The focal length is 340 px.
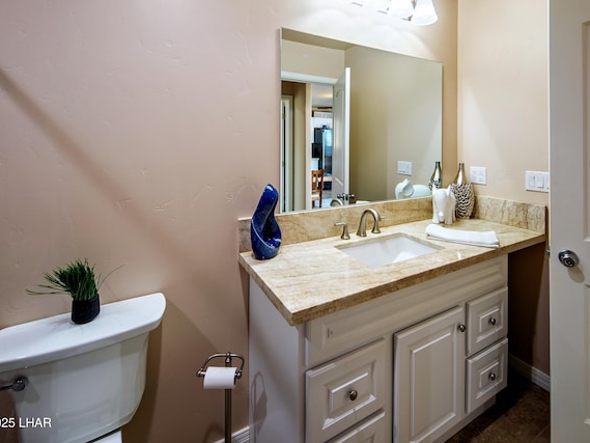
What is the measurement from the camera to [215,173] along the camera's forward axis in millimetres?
1364

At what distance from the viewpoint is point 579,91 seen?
118 centimetres

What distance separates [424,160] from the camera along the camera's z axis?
2023 millimetres

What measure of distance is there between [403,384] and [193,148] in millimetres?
1178

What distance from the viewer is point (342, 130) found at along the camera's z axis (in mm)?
1690

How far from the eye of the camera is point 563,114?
1.22 metres

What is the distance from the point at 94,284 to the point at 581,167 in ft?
5.64

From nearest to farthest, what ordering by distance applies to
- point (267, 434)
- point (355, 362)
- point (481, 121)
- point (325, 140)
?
point (355, 362)
point (267, 434)
point (325, 140)
point (481, 121)

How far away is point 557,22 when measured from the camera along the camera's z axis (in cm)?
120

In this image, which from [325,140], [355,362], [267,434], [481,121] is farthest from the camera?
[481,121]

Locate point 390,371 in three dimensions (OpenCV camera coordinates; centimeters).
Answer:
(34, 54, 120)

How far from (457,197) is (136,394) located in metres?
1.86

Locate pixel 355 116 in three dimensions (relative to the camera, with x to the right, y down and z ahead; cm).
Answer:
(31, -54, 173)

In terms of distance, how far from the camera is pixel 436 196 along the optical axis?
6.14 feet

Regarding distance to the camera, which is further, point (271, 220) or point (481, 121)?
point (481, 121)

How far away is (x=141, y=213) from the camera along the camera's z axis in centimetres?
126

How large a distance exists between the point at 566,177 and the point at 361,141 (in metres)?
0.90

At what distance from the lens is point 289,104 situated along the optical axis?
1502 millimetres

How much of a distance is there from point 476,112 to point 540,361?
4.76 feet

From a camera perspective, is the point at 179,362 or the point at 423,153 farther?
the point at 423,153

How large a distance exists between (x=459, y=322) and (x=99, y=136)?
153 cm

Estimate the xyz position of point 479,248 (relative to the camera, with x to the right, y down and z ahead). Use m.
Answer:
(0.79, 0.11, 1.41)

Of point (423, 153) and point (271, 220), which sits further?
point (423, 153)
